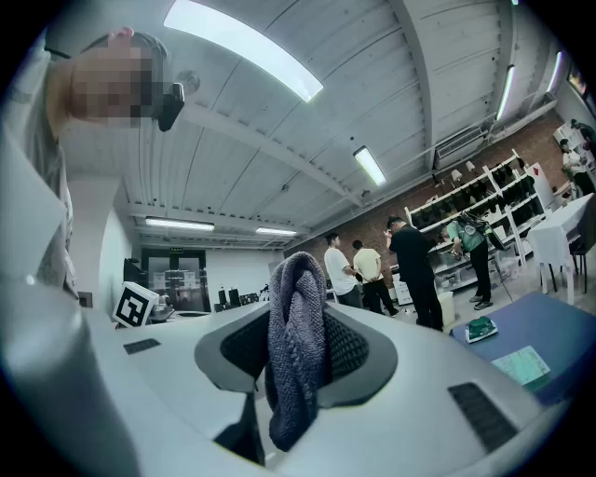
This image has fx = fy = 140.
(1) what is distance of point column 385, row 268 to the camera
Solution: 3.28 m.
(2) How far from the camera would you say point column 391, row 157 is?
Solution: 2.29 m.
(3) Which of the two, point column 393, row 249 or point column 272, row 219, is further from the camera?
Solution: Point column 272, row 219.
(4) Depth reading at point column 243, row 127?
Solution: 1.28 m.
(5) Does point column 287, row 189 or point column 346, row 232 sit farther from the camera?
Solution: Point column 346, row 232.
(6) Kindly provide the distance between point column 287, row 189 and point column 393, row 249.
Solution: 2.02 m.
